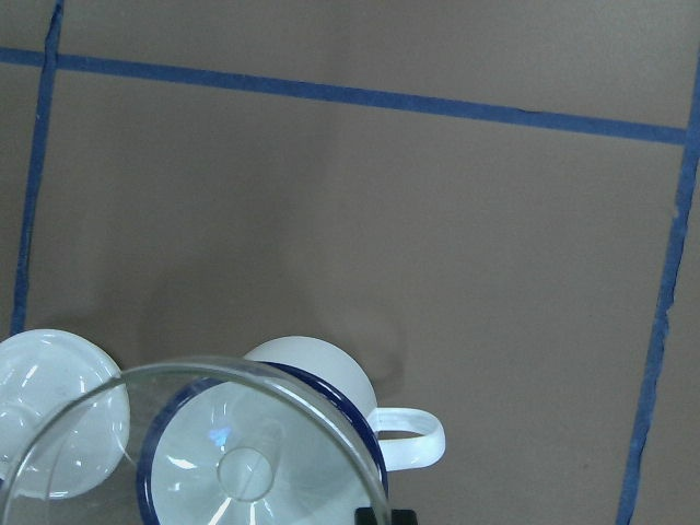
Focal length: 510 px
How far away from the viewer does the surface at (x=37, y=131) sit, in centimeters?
roughly 33cm
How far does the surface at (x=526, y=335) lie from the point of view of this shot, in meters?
roughly 0.31m
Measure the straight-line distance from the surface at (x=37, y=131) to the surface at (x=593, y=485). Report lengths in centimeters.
roughly 42cm
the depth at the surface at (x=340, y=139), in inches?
roughly 12in
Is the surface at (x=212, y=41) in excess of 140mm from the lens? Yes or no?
yes
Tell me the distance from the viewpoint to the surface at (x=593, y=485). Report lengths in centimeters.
roughly 31cm
